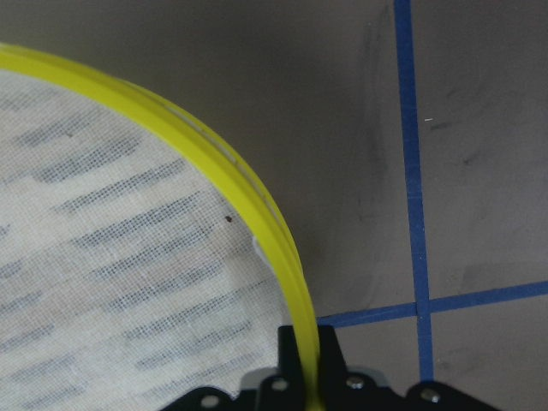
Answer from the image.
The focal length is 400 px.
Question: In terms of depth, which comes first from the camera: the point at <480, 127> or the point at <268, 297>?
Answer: point at <268, 297>

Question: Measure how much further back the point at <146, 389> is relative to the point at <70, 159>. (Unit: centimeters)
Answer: 2.4

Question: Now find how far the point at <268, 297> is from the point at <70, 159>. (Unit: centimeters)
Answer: 8.5

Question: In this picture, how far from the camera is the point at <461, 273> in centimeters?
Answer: 26.4

